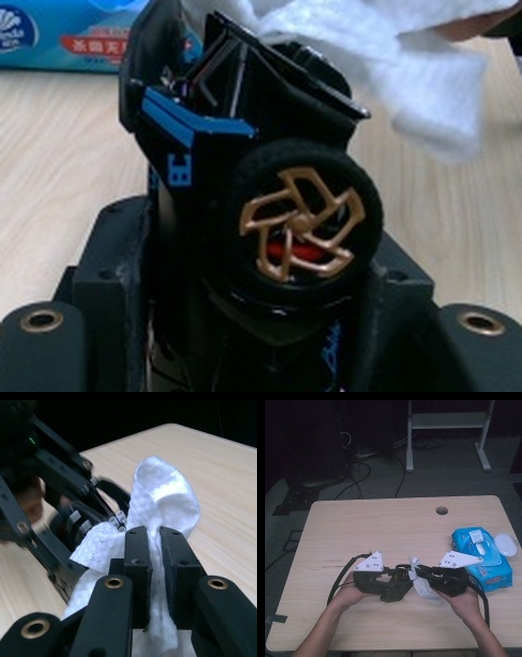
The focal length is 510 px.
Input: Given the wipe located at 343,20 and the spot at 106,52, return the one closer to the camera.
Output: wipe located at 343,20
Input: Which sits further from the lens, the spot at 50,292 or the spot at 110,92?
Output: spot at 110,92
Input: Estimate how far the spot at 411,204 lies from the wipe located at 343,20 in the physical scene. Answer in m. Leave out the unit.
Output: 0.171
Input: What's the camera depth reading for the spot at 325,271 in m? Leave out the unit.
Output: 0.077
